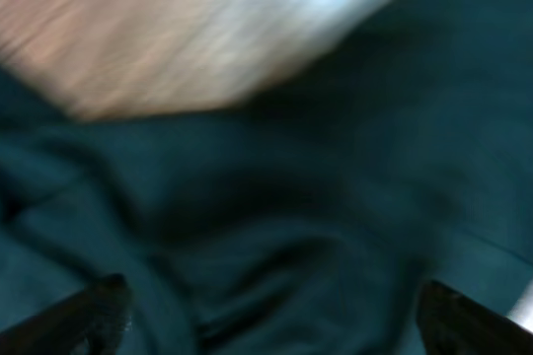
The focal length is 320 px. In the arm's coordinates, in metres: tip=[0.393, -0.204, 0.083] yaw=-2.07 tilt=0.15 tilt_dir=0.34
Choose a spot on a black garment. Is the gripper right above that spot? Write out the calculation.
Black garment: pixel (276, 211)
Going straight down, the gripper lands at: (290, 184)
Gap right in the image ≈ -0.008 m
Gap up in the image ≈ -0.017 m
Image right, in the arm's axes = (cos(yaw), sin(yaw)) = (cos(-2.07), sin(-2.07)) = (-0.479, -0.878)
Image up, in the arm's axes = (-sin(yaw), cos(yaw)) = (0.878, -0.479)
Move = gap right · image right + gap up · image up = -0.008 · (-0.479, -0.878) + (-0.017) · (0.878, -0.479) = (-0.011, 0.015) m
Goal = tip + move = (0.393, -0.204) + (-0.011, 0.015) = (0.382, -0.189) m
Length of the move = √((-0.011)² + 0.015²) = 0.019 m
Lined up (within 0.02 m)? 0.019 < 0.02, so yes
